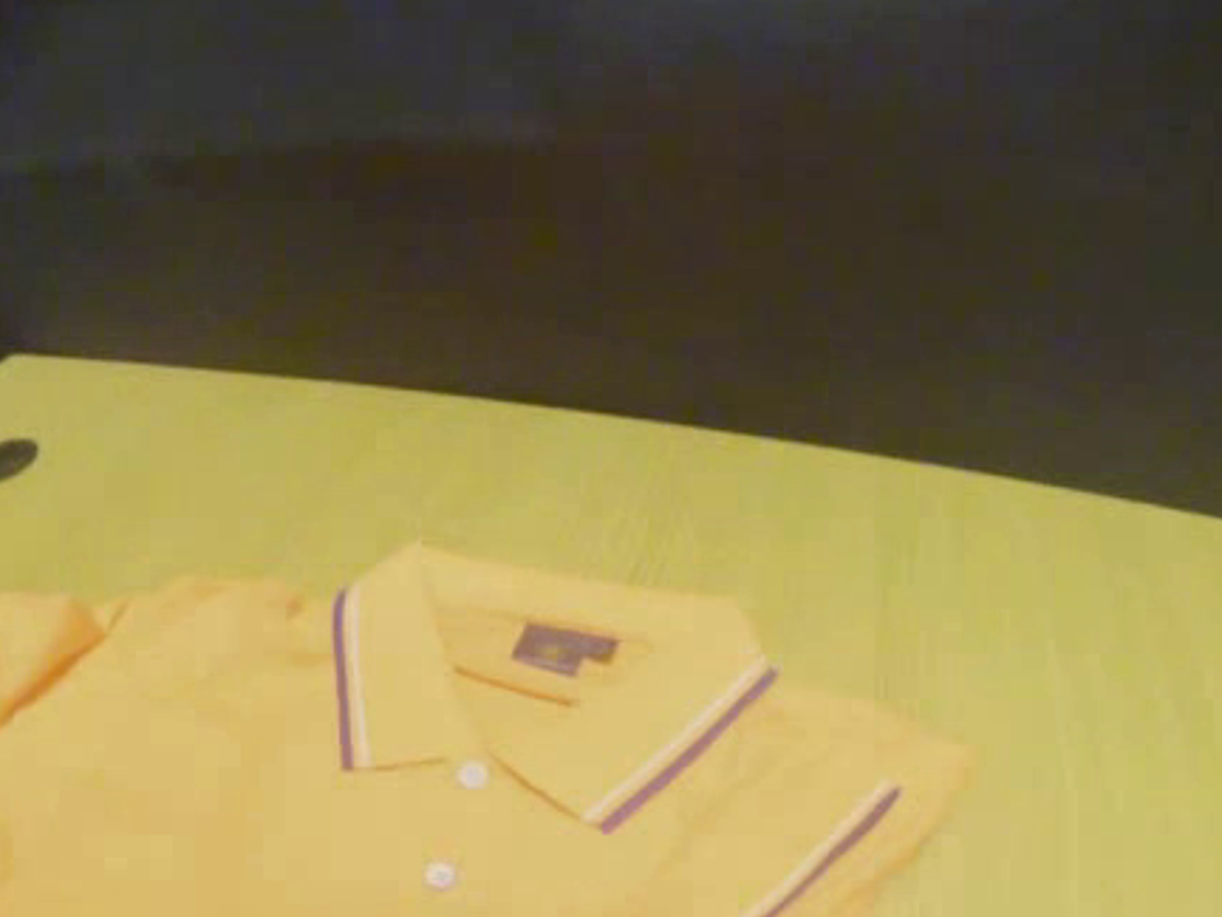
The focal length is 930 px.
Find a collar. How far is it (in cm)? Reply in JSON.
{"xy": [601, 757], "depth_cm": 32.4}
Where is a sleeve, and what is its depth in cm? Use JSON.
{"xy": [35, 643], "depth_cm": 35.7}
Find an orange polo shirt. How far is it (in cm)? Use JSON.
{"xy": [236, 791], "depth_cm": 30.5}
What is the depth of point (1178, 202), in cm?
33.3
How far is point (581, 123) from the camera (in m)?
0.405
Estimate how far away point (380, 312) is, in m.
0.536
